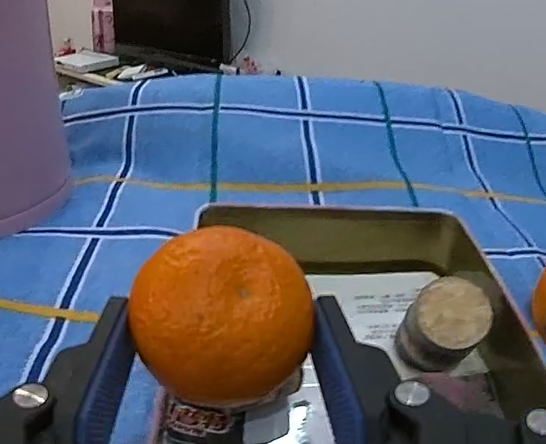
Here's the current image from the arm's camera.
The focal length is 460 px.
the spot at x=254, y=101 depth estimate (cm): 39.4
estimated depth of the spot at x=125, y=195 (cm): 33.0
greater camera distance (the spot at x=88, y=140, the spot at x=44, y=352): spot at x=88, y=140
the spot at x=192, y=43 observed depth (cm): 177.6
